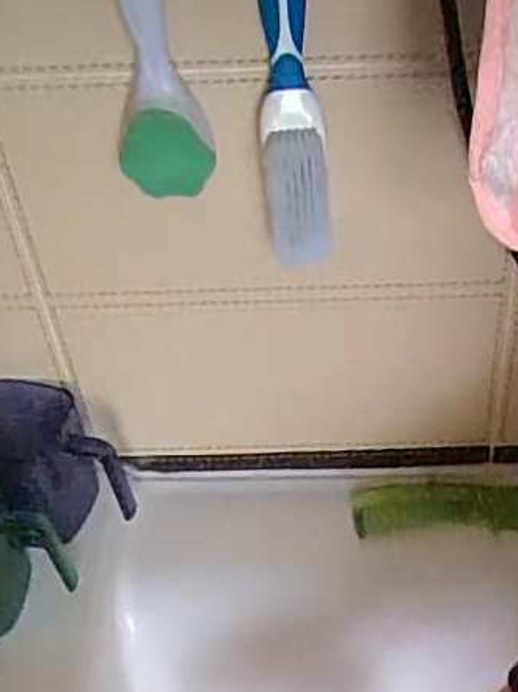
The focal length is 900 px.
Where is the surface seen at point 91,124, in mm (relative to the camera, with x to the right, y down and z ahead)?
(-92, -123, 521)

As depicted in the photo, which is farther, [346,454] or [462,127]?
[346,454]

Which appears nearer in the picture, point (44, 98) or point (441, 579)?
point (44, 98)

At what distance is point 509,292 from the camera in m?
0.564

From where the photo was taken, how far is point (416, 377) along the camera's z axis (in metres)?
0.619

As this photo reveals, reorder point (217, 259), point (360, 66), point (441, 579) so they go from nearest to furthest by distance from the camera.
point (360, 66), point (217, 259), point (441, 579)

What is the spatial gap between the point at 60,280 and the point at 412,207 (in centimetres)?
22.8

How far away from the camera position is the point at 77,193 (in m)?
0.555

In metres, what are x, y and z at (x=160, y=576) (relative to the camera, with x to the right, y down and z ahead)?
(-0.068, 0.162, 0.637)

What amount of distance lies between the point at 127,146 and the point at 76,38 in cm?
6.0

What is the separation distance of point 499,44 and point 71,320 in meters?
0.386

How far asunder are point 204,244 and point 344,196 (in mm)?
93

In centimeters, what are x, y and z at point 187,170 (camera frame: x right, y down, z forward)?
(-3.8, -9.6, 50.5)

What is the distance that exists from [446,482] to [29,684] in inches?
12.85

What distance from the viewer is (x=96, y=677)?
0.618 m

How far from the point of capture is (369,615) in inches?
25.02

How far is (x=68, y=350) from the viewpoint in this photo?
629 mm

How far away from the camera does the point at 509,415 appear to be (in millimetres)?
632

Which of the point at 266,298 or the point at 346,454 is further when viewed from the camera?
the point at 346,454

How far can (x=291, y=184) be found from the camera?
485mm

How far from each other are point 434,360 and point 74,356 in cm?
24.6

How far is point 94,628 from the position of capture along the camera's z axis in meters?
0.621

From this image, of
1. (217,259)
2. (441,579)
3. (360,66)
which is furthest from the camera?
(441,579)
